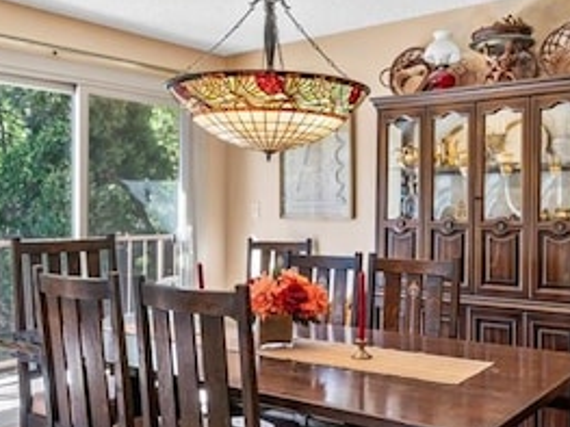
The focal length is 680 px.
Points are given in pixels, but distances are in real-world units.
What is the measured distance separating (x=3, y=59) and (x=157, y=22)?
931 millimetres

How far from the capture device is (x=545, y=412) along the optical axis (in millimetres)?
3120

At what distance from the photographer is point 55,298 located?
7.34 ft

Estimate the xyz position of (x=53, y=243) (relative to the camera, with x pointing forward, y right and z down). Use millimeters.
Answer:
(3293, -1091, 144)

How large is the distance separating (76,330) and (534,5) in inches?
114

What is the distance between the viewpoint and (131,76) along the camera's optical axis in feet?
15.1

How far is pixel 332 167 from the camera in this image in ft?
14.8

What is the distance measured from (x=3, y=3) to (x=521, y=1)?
2.88m

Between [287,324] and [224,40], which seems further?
[224,40]

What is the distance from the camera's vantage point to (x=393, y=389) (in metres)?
2.00

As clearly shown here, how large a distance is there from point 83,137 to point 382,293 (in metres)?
2.29

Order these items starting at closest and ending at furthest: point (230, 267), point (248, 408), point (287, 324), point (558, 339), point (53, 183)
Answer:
point (248, 408)
point (287, 324)
point (558, 339)
point (53, 183)
point (230, 267)

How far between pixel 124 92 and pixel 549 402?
3.50 meters

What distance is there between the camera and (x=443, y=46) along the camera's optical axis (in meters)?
3.76

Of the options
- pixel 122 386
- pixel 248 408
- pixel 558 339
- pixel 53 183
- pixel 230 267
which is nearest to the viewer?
pixel 248 408

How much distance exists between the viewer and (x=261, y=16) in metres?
4.15

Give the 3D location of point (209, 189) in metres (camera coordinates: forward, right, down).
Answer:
(5.07, -0.55, -0.18)

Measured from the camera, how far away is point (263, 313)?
249 centimetres

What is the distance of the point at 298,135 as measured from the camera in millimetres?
2509

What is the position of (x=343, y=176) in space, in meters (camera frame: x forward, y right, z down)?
(4.44, 0.39, -0.24)

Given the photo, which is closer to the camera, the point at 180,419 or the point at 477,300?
the point at 180,419

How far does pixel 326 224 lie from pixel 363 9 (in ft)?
4.69

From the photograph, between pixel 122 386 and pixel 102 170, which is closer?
pixel 122 386
